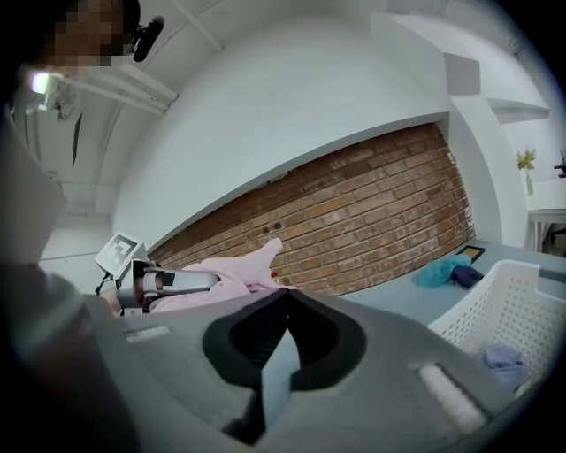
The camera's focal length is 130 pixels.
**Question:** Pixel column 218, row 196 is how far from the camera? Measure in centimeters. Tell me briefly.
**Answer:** In camera coordinates, pixel column 218, row 196 has a depth of 63.4 cm.

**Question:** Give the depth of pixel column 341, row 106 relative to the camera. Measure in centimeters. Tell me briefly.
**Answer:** Pixel column 341, row 106 is at a depth of 44.1 cm.

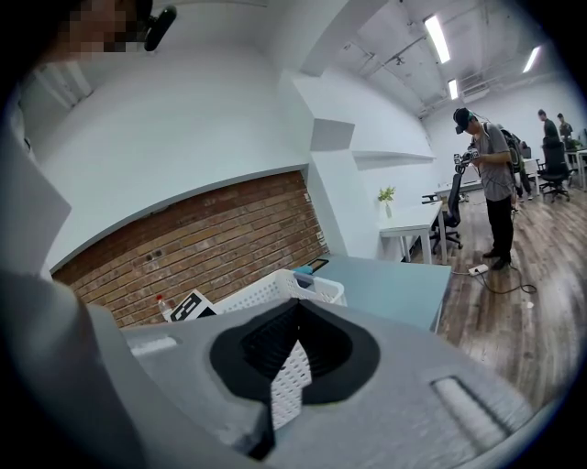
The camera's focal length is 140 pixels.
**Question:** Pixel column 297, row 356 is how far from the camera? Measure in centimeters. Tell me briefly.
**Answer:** In camera coordinates, pixel column 297, row 356 has a depth of 15.3 cm.

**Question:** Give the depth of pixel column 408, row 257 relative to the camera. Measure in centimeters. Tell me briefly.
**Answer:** Pixel column 408, row 257 is at a depth of 155.6 cm.

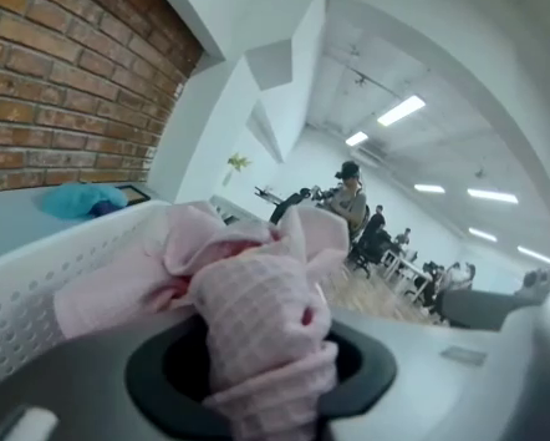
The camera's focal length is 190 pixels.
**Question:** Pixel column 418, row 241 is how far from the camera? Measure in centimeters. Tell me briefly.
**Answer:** In camera coordinates, pixel column 418, row 241 has a depth of 469.9 cm.

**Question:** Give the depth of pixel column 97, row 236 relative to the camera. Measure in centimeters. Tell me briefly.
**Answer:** Pixel column 97, row 236 is at a depth of 12.6 cm.

